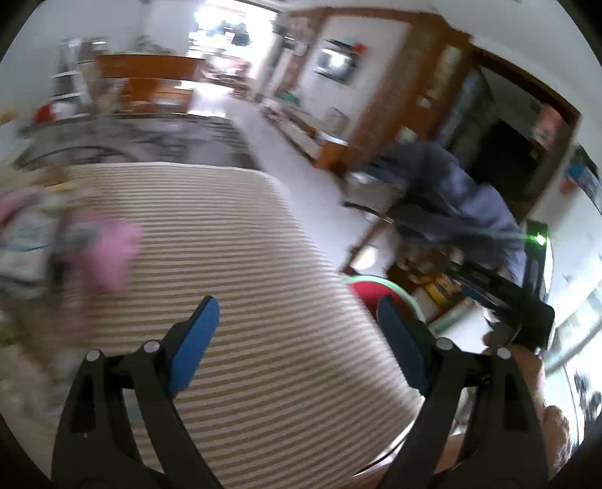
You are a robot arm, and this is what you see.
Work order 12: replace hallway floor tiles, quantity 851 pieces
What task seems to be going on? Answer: Someone seems to be moving an open hand-held gripper around a room, perhaps to pick something up, though nothing is held yet.
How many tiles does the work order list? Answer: The work order lists 851 pieces.
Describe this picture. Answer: A blurry, tilted wide-angle view of a home interior shows a large striped surface with a pile of items at the left, dark cloth draped over something at the right, wooden-framed doorways behind, and an open black gripper with blue pads in front.
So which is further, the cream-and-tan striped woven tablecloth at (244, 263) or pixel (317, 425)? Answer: The cream-and-tan striped woven tablecloth at (244, 263).
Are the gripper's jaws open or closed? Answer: The gripper's jaws are wide open.
